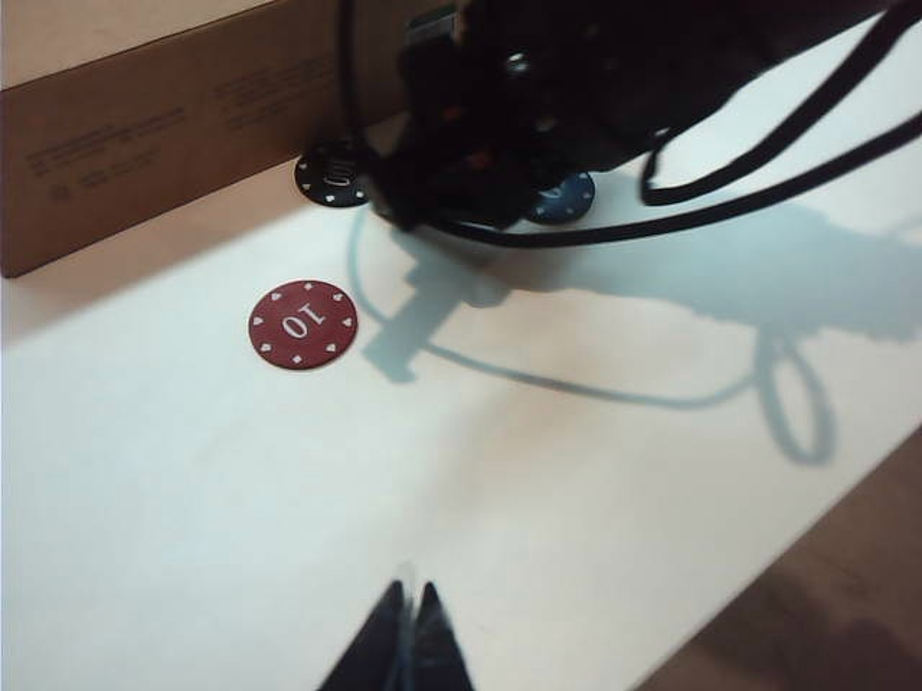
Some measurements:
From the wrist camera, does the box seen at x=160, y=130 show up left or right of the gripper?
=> Left.
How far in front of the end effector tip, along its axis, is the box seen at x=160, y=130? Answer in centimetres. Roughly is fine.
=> 18 centimetres.
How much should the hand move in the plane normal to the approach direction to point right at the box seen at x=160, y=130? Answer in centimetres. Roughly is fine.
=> Left by 11 centimetres, up by 3 centimetres.
